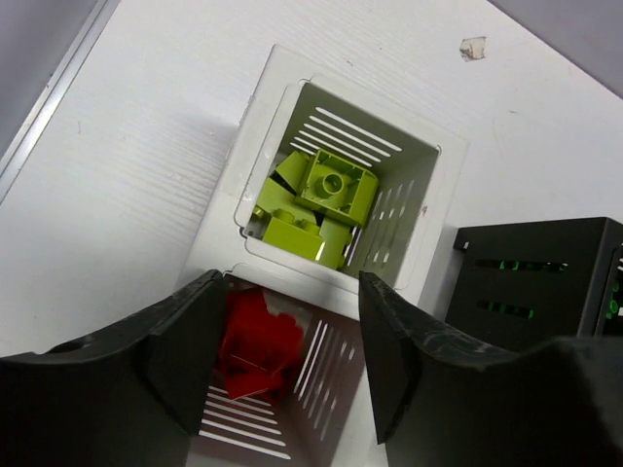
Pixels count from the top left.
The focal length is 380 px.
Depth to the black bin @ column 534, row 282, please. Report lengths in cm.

Approx. 24.2 cm

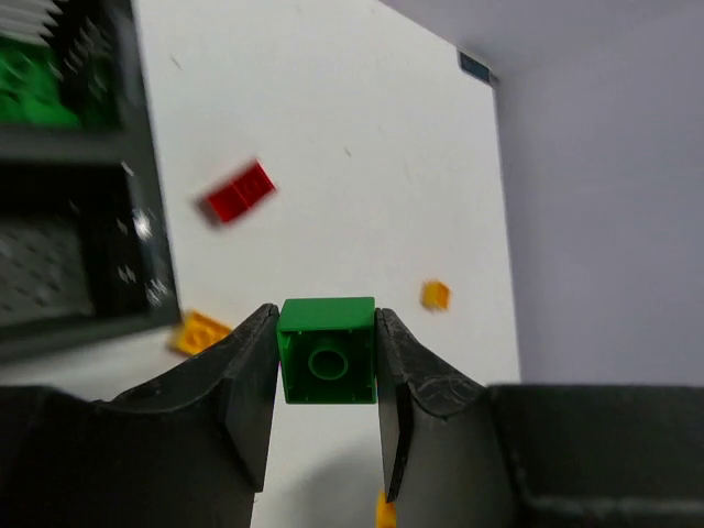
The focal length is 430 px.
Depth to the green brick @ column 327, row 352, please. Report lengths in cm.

Approx. 14.3 cm

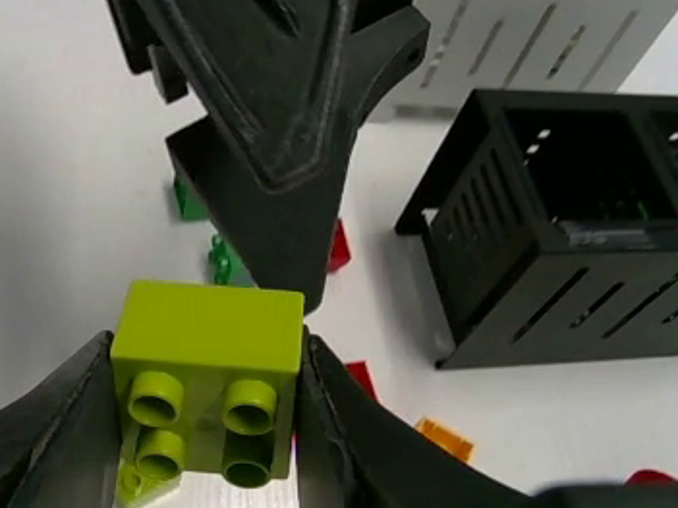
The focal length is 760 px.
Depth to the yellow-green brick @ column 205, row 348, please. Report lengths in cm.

Approx. 12.4 cm

